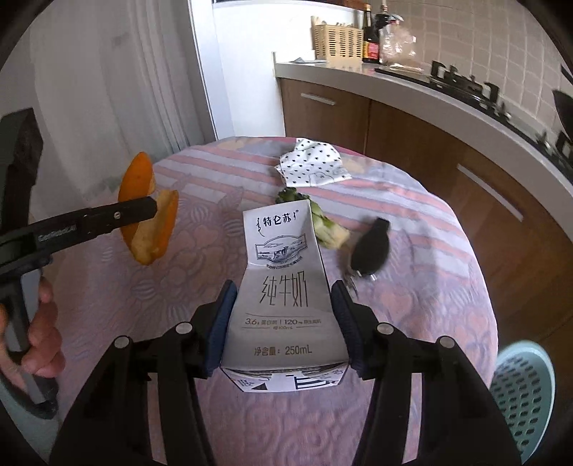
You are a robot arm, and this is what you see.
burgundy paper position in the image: No burgundy paper in view.
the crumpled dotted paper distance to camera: 26.8 cm.
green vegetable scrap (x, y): [322, 225]
